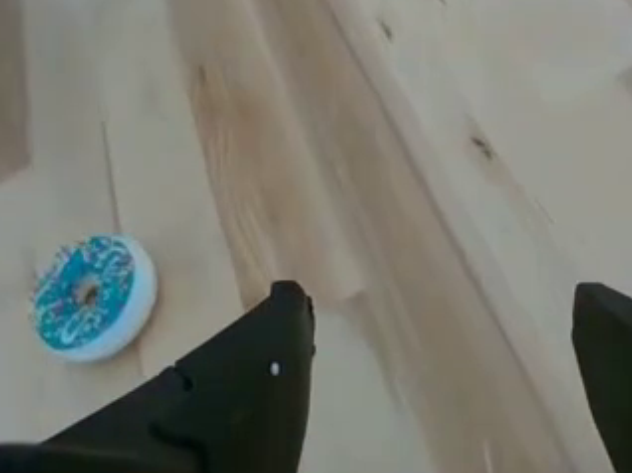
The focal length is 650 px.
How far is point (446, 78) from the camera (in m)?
0.25
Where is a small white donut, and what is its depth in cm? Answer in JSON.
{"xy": [96, 289], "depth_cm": 23.6}
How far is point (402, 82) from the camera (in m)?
0.26
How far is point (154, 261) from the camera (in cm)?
25.5
